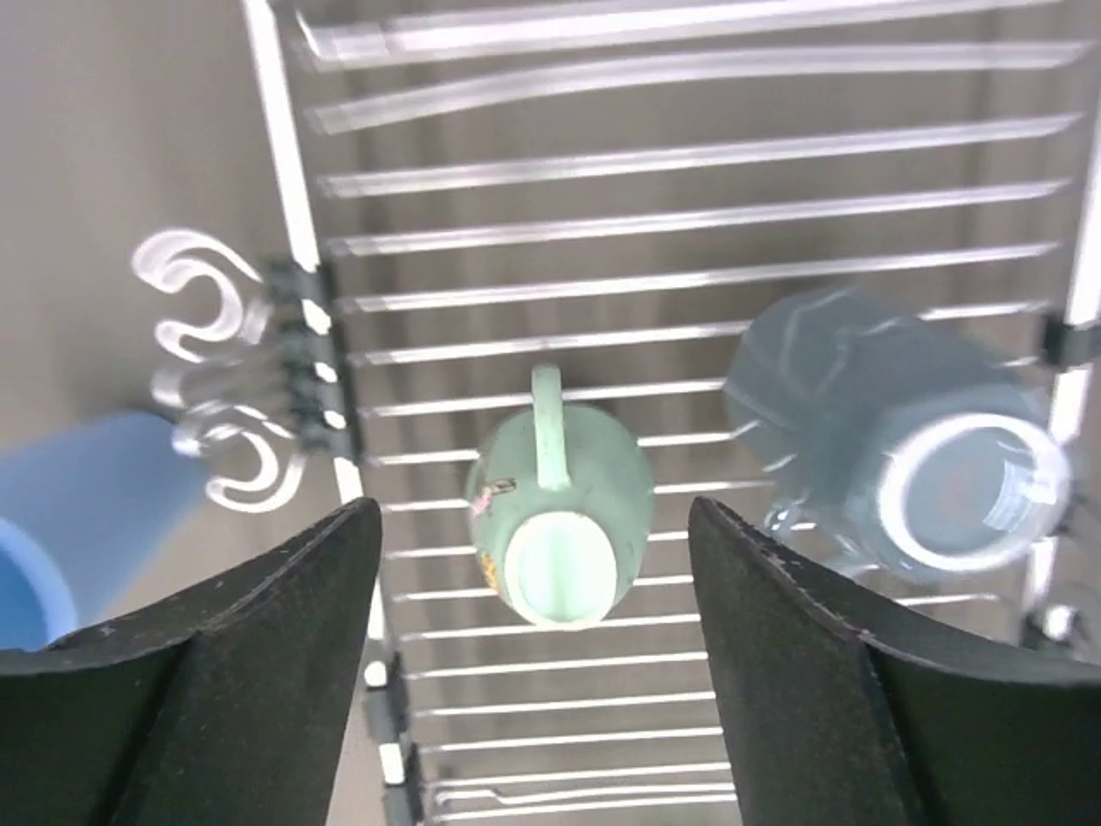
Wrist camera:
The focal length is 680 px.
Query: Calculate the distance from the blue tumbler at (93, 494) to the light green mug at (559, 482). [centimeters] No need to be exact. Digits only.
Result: 18
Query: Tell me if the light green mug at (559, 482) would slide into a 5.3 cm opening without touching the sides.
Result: No.
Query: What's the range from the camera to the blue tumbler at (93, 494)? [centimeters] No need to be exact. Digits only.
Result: 26
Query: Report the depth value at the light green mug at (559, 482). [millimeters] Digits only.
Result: 255
